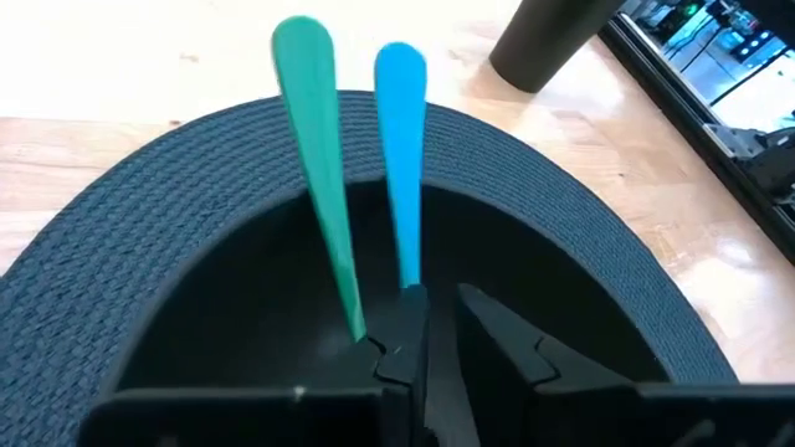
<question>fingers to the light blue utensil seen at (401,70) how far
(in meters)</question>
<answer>0.063 meters.</answer>
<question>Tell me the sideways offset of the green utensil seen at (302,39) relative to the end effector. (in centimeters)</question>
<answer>Left by 3.4 centimeters.</answer>
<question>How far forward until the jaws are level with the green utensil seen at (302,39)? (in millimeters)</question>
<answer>11 millimeters.</answer>
